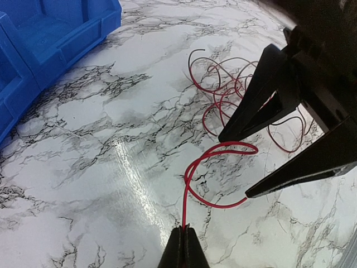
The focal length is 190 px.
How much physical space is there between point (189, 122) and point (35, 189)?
187mm

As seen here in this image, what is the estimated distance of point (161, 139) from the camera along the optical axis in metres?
0.202

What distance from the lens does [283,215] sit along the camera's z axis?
7.67 inches

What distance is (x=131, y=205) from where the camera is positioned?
16.6 centimetres

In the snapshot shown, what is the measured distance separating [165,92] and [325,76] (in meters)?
0.182

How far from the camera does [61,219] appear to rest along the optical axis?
14.2 cm

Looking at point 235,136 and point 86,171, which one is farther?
point 86,171

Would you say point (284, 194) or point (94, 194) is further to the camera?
point (284, 194)

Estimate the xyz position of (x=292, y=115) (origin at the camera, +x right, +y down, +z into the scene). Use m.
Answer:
(0.182, -0.036, 0.273)

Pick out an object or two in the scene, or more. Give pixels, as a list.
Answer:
- thin red cable [205, 155]

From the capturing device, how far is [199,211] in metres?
0.177

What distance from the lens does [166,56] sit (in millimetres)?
262

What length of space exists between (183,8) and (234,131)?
35.1cm

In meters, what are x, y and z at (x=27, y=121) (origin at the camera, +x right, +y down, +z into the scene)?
(-0.183, -0.019, 0.171)

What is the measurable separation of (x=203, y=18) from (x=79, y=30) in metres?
0.267

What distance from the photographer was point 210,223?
17.5cm

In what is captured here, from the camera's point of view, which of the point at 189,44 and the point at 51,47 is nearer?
the point at 51,47

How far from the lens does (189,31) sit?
0.307 meters
